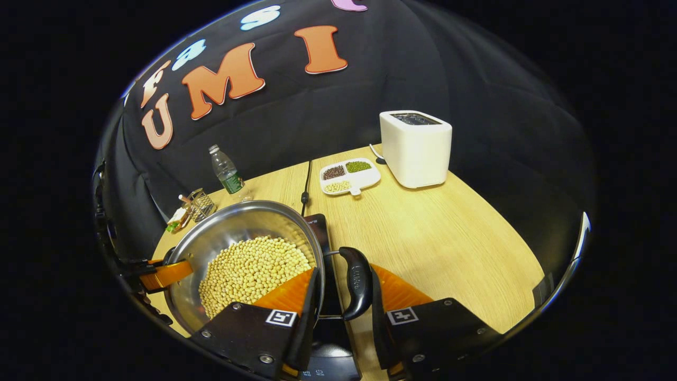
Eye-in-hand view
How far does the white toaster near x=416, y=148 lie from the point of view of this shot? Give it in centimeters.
The scene depth at the white toaster near x=416, y=148 is 27.5 cm.
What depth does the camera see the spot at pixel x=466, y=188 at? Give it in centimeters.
From the lens, the spot at pixel x=466, y=188 is about 30.7 cm away.
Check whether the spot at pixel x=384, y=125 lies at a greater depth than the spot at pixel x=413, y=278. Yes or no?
Yes.
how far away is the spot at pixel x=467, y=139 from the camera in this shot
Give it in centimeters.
The distance from the camera to the spot at pixel x=467, y=139 comes out to 54.7 cm.
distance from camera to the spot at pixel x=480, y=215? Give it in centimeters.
The scene depth at the spot at pixel x=480, y=215 is 24.1 cm.
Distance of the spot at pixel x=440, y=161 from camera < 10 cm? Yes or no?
No.
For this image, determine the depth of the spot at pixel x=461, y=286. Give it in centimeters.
By my estimate, the spot at pixel x=461, y=286 is 15.7 cm from the camera.
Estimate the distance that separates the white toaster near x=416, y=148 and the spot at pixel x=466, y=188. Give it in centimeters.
In the real scene, the white toaster near x=416, y=148 and the spot at pixel x=466, y=188 are separated by 17.2 cm, point to point.
